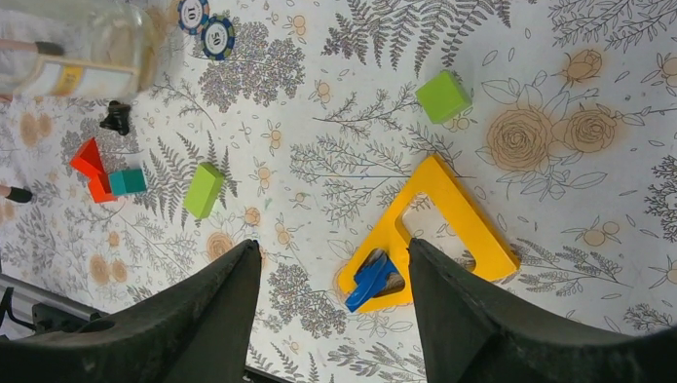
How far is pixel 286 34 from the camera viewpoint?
353mm

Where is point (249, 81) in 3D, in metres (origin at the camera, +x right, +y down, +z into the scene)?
(-0.079, -0.098, 0.377)

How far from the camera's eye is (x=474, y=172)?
29.5 centimetres

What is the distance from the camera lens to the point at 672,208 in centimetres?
24.4

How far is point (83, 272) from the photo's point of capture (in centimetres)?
54.3

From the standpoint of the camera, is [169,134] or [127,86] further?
[169,134]

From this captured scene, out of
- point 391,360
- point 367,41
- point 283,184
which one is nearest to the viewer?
point 367,41

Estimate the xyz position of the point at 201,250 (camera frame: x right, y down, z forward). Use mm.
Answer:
(-142, 61, 433)

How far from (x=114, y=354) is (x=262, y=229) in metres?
0.339

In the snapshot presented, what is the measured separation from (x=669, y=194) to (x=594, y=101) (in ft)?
0.224

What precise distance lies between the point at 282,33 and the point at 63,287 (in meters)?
0.475

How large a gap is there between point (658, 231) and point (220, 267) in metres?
0.260

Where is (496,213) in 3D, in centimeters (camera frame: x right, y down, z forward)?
(10.9, 1.5, 29.1)

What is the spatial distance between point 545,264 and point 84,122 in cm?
51.3

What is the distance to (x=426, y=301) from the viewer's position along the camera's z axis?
121 mm

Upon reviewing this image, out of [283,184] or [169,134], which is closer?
[283,184]

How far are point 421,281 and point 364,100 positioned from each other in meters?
0.222

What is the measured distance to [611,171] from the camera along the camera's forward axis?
256 millimetres

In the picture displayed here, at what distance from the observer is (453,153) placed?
0.300m

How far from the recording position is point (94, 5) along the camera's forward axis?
0.350 metres

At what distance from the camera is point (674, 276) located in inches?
9.74

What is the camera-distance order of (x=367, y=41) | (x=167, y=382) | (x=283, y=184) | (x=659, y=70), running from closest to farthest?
(x=167, y=382) < (x=659, y=70) < (x=367, y=41) < (x=283, y=184)
